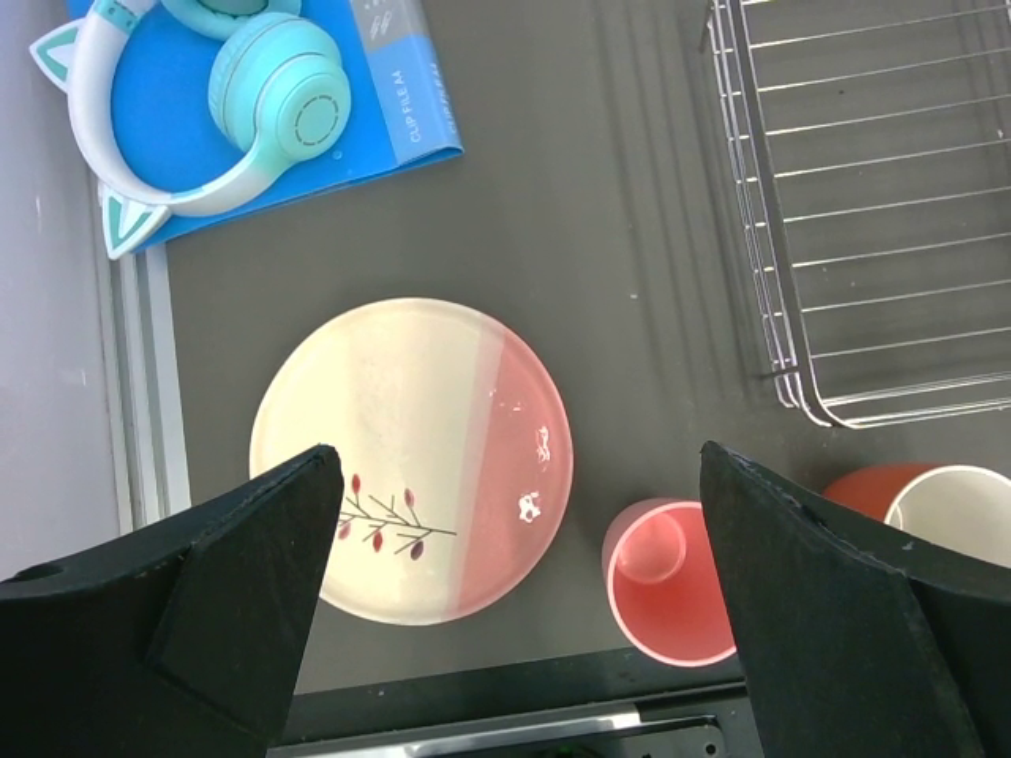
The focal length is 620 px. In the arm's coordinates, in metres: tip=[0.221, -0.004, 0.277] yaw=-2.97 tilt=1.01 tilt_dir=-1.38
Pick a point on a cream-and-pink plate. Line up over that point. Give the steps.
Cream-and-pink plate: pixel (439, 411)
Spot straight below the gripper: (531, 465)
Gap right in the image ≈ -0.060 m
Gap up in the image ≈ 0.035 m
Image right, in the arm's axes = (cos(yaw), sin(yaw)) = (cos(-2.97), sin(-2.97)) = (-0.985, -0.171)
Image up, in the arm's axes = (-sin(yaw), cos(yaw)) = (0.171, -0.985)
Move = gap right * image right + gap up * image up = -0.060 * (-0.985, -0.171) + 0.035 * (0.171, -0.985) = (0.065, -0.024) m
New position = tip + move = (0.221, -0.004) + (0.065, -0.024) = (0.286, -0.028) m
Length of the move = sqrt(0.065^2 + (-0.024)^2) = 0.069 m
Lined up before the move (within 0.02 m)? 0.069 >= 0.02, so no
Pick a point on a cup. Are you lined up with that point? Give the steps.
Cup: pixel (665, 596)
Spot straight below the gripper: (531, 465)
Gap right in the image ≈ 0.080 m
Gap up in the image ≈ -0.079 m
Image right, in the arm's axes = (cos(yaw), sin(yaw)) = (cos(-2.97), sin(-2.97)) = (-0.985, -0.171)
Image up, in the arm's axes = (-sin(yaw), cos(yaw)) = (0.171, -0.985)
Move = gap right * image right + gap up * image up = 0.080 * (-0.985, -0.171) + (-0.079) * (0.171, -0.985) = (-0.092, 0.064) m
New position = tip + move = (0.221, -0.004) + (-0.092, 0.064) = (0.129, 0.060) m
Length of the move = sqrt((-0.092)^2 + 0.064^2) = 0.112 m
Lined up (within 0.02 m)? 0.112 >= 0.02, so no
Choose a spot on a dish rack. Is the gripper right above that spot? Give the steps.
Dish rack: pixel (864, 109)
Spot straight below the gripper: (531, 465)
Gap right in the image ≈ 0.231 m
Gap up in the image ≈ 0.241 m
Image right, in the arm's axes = (cos(yaw), sin(yaw)) = (cos(-2.97), sin(-2.97)) = (-0.985, -0.171)
Image up, in the arm's axes = (-sin(yaw), cos(yaw)) = (0.171, -0.985)
Move = gap right * image right + gap up * image up = 0.231 * (-0.985, -0.171) + 0.241 * (0.171, -0.985) = (-0.186, -0.277) m
New position = tip + move = (0.221, -0.004) + (-0.186, -0.277) = (0.035, -0.281) m
Length of the move = sqrt((-0.186)^2 + (-0.277)^2) = 0.334 m
Lined up (within 0.02 m)? 0.334 >= 0.02, so no
